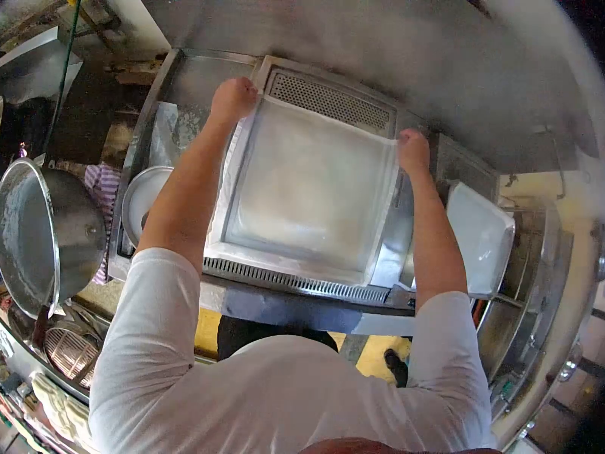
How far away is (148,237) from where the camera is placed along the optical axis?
0.247m

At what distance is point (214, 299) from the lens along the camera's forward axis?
0.553 m

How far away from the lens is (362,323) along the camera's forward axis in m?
0.656

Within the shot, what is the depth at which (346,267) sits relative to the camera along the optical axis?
56.4cm

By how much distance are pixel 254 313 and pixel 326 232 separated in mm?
277

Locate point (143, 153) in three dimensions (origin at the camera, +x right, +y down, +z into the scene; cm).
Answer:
(-42.4, -20.0, 49.8)

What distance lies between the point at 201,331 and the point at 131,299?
4.645 ft

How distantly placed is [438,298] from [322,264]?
29.7 centimetres

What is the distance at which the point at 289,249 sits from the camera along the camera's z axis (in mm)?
514

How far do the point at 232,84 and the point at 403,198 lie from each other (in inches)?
22.92

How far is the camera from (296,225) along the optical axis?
533 mm

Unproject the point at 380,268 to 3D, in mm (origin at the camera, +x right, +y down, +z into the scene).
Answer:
(249, 132, 707)

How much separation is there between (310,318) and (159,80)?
2.607ft

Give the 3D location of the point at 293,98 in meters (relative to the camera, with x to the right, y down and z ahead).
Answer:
(-0.016, -0.314, 0.511)

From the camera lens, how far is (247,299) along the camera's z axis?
56.0cm

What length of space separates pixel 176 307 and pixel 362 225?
0.469 metres

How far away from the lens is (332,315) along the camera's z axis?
2.019 feet

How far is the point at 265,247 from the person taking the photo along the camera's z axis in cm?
50.1
